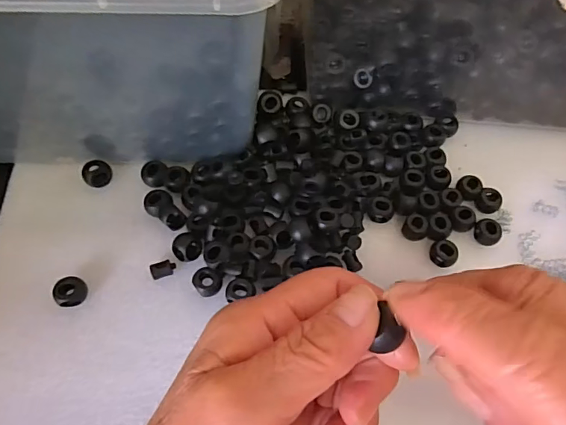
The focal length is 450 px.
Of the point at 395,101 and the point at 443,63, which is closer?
the point at 443,63

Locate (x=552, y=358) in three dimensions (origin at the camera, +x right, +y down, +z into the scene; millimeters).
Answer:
(59, 32, 95)

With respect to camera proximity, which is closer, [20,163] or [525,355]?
[525,355]

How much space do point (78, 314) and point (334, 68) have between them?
25.0 centimetres

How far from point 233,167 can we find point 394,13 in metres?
0.172

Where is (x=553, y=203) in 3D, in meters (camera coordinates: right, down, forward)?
(0.209, -0.007, 0.336)

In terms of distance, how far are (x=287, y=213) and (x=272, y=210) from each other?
0.010 metres

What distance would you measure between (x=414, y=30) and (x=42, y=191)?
305mm

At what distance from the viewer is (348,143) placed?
0.348 m

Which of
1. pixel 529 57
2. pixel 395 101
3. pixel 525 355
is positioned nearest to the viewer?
pixel 525 355

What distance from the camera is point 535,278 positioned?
11.7 centimetres

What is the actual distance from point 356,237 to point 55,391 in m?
0.213

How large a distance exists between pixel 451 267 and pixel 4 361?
0.299 metres

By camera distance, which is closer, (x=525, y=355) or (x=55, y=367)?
(x=525, y=355)

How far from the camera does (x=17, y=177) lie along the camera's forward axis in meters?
0.373

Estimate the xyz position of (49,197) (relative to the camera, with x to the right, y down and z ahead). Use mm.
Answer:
(-174, -11, 352)

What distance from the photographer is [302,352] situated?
141mm

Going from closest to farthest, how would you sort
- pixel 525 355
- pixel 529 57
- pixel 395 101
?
pixel 525 355
pixel 529 57
pixel 395 101

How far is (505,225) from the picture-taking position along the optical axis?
0.326m

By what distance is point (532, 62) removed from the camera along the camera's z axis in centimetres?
32.8

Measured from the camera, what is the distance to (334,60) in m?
0.343

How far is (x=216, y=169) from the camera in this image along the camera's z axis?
329mm

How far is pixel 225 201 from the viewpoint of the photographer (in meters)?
0.328
